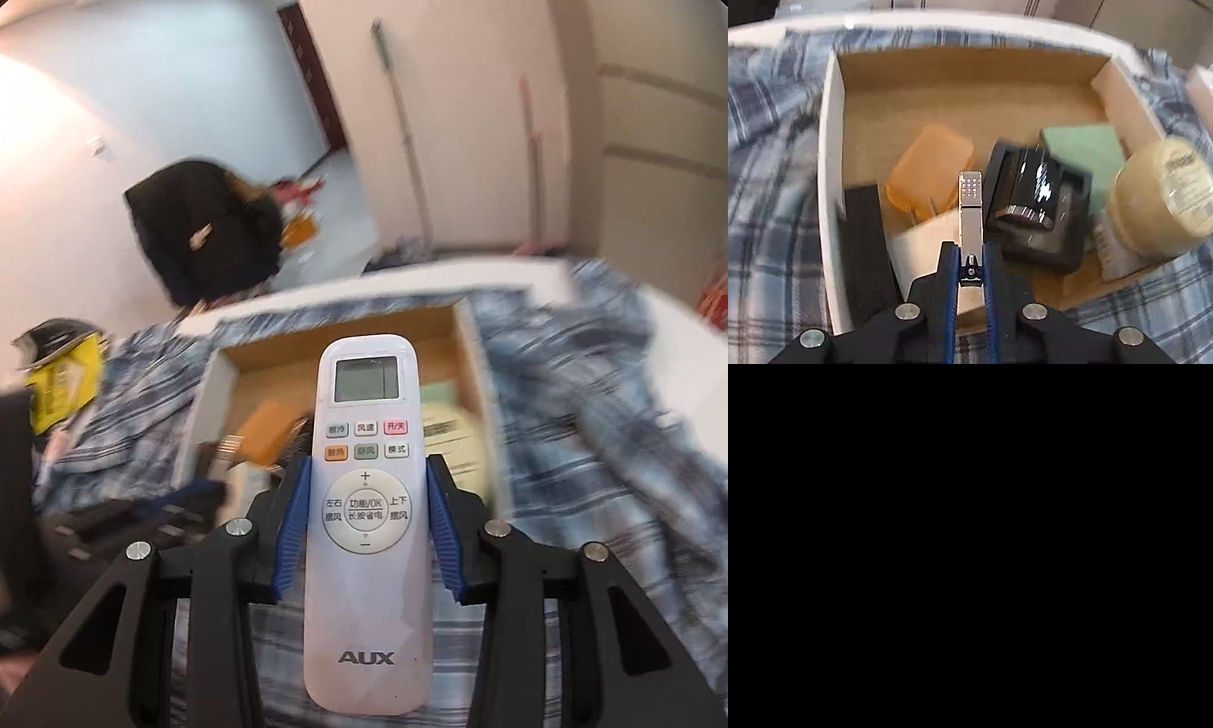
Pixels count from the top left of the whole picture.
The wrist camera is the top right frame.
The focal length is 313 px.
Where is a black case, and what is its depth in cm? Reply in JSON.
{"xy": [1038, 206], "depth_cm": 15.7}
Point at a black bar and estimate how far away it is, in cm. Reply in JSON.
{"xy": [865, 234], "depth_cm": 14.2}
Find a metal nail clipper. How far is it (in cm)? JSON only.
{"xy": [972, 206], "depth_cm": 12.9}
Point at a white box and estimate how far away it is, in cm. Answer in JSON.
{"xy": [929, 238], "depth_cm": 15.1}
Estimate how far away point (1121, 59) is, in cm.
35.1
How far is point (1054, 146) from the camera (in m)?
0.221
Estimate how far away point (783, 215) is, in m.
0.163
